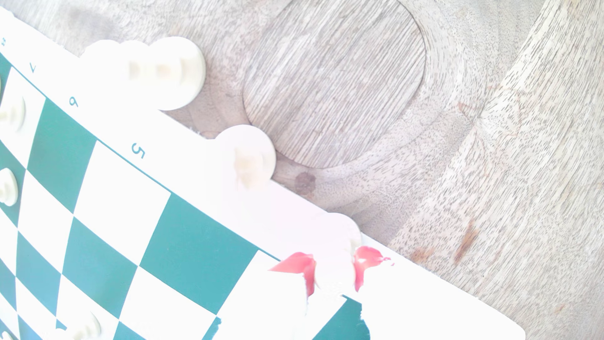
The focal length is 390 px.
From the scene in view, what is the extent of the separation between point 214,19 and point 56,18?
78mm

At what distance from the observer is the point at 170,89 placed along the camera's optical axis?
0.341 feet

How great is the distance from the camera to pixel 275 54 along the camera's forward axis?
0.387 feet

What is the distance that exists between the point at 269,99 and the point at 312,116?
0.048 ft

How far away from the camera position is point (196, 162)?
0.126 metres

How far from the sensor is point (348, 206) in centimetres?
13.0

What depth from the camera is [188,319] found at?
0.143m

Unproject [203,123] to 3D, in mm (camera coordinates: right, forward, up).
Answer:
(-38, 124, 18)

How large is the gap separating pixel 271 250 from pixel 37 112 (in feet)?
0.388

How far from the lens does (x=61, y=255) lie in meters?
0.137

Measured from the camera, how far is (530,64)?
116 millimetres

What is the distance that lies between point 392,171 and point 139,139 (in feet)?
0.289

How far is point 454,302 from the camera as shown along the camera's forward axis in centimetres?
14.0

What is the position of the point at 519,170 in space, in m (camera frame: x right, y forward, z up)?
(0.075, 0.126, 0.003)

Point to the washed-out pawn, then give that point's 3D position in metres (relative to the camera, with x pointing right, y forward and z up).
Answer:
[336, 248], at (0.006, 0.125, -0.023)
